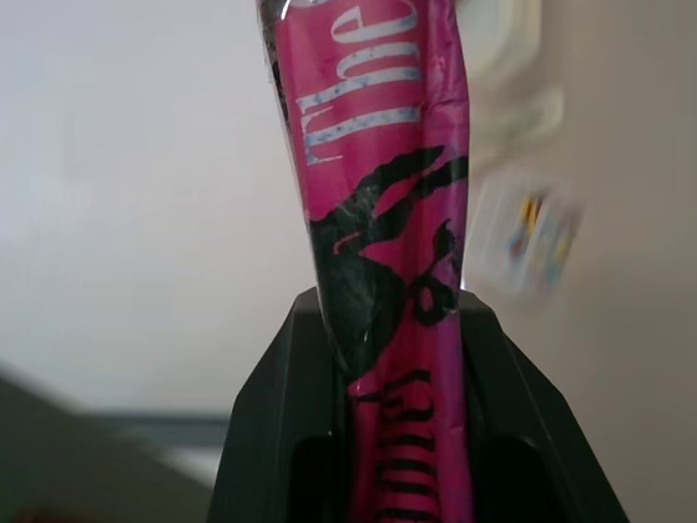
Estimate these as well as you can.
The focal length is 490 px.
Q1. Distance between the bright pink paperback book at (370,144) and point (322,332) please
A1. 2.7 centimeters.

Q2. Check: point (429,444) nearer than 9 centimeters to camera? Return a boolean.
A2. True

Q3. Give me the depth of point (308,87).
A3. 6.4 centimeters.

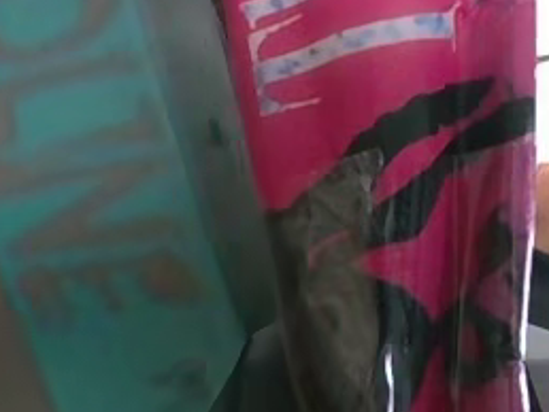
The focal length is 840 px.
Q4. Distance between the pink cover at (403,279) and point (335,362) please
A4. 0.8 centimeters.

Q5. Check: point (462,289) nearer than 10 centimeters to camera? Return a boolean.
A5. True

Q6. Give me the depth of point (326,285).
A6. 6.4 centimeters.

